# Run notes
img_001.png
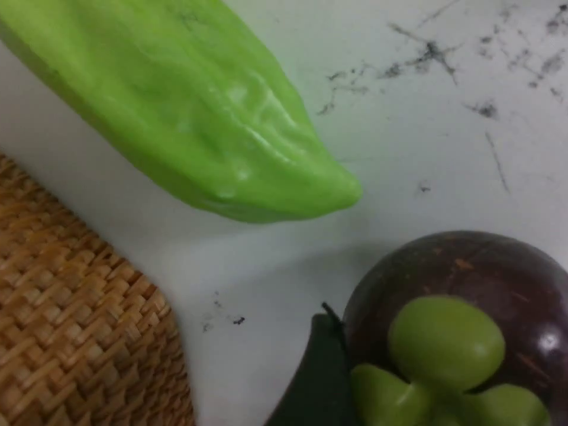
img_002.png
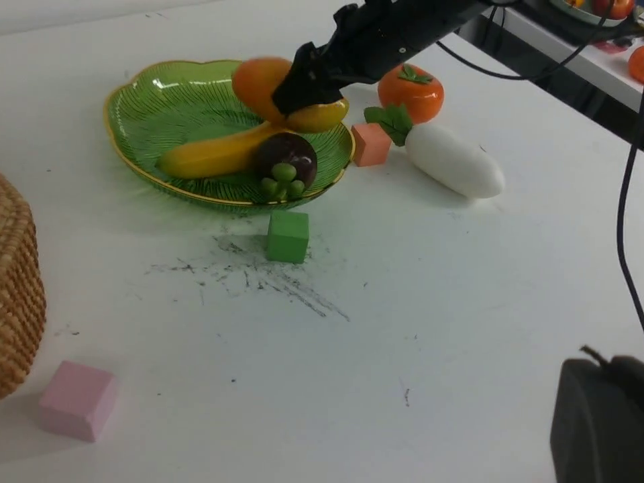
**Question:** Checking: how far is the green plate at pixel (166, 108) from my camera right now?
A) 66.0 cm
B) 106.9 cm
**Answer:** A

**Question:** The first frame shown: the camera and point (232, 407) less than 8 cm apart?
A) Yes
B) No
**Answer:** B

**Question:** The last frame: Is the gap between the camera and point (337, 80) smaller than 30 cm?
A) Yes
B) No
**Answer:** B

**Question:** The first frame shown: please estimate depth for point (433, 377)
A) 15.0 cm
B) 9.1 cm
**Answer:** B

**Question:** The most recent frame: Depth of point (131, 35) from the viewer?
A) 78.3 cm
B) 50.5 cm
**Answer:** A

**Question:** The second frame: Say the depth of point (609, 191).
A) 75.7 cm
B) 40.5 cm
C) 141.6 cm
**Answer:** A

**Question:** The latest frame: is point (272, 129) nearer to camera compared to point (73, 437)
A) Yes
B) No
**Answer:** B

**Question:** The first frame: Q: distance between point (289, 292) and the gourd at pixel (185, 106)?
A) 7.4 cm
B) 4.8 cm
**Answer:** A

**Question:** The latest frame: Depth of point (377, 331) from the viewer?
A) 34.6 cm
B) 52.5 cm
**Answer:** B

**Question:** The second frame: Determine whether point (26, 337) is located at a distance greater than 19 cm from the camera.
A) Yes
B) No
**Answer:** A

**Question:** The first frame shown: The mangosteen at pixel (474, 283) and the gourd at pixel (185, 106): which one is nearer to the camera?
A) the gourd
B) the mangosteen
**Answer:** B

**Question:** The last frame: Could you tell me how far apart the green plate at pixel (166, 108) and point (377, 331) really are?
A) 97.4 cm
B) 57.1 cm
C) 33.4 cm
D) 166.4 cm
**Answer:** C

